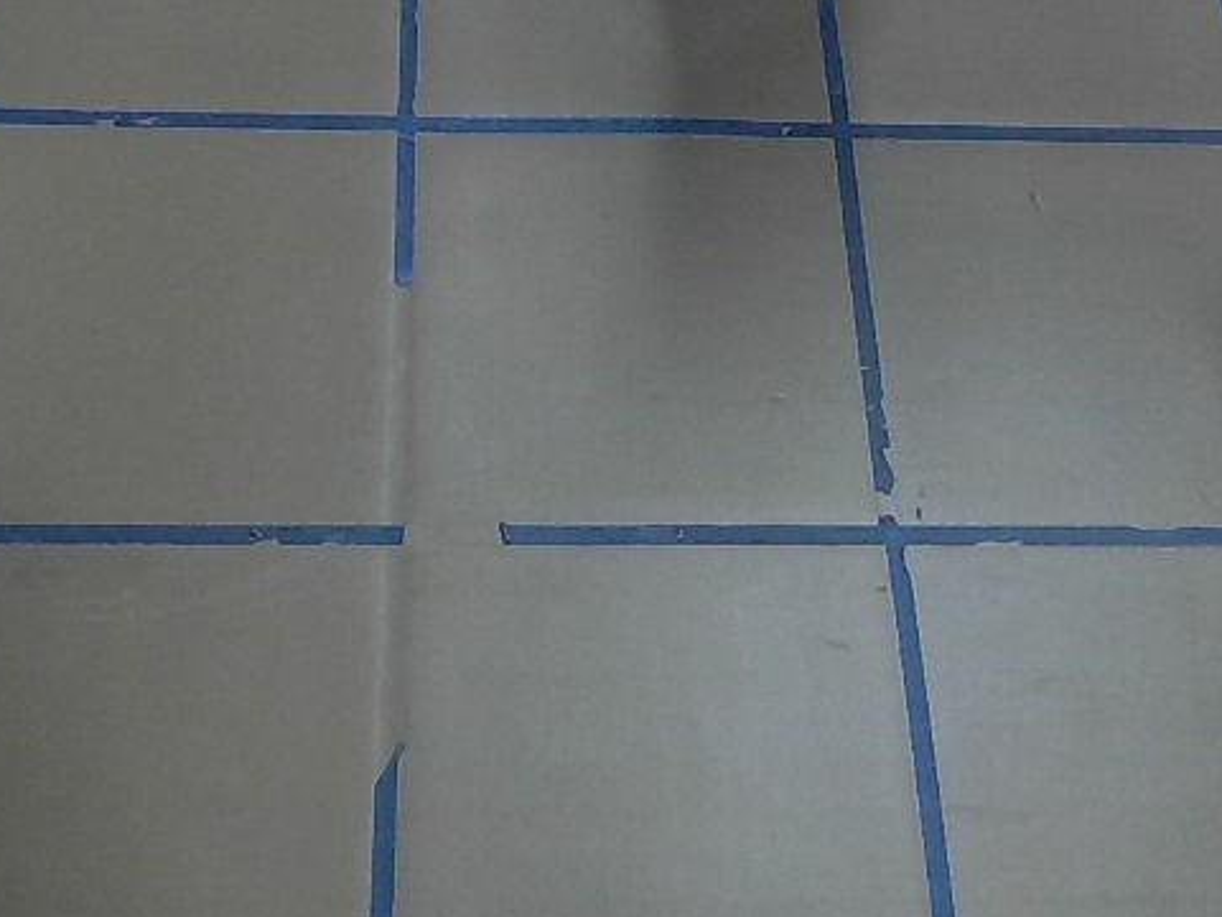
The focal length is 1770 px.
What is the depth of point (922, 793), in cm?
80.3
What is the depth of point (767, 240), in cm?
94.6
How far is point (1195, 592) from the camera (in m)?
0.860
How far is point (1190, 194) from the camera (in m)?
0.976
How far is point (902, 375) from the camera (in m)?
0.910
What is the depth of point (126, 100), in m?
0.968
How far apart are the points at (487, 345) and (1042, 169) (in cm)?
32.7
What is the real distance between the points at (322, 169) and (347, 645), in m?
0.264
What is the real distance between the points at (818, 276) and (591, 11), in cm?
20.6
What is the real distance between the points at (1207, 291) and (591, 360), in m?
0.333
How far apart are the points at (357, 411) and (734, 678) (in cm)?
22.5
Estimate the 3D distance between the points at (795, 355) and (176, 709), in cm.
35.0
